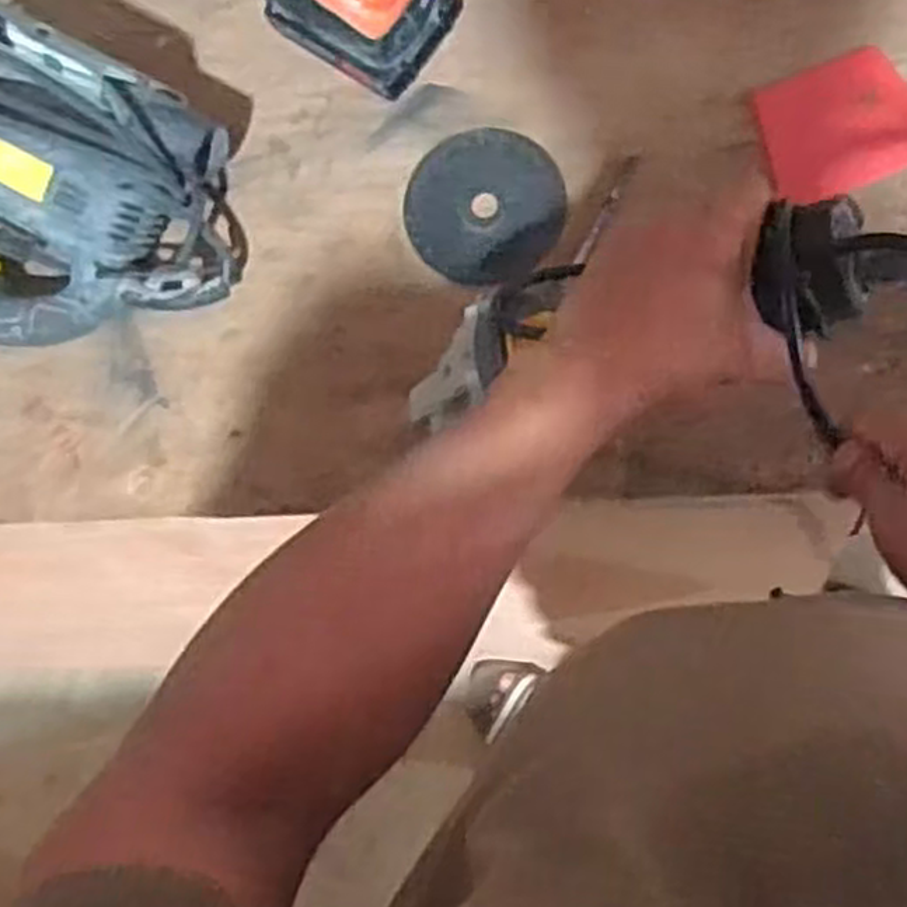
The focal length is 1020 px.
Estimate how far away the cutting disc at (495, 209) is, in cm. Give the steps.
Edges: (401, 209), (569, 209)
Actual span ~ 10.5 cm
Apparent span = 569 - 401 = 168 px
Distance = focal length * actual span / apparent span = 1020 * 10.5 / 168 = 63.8 cm
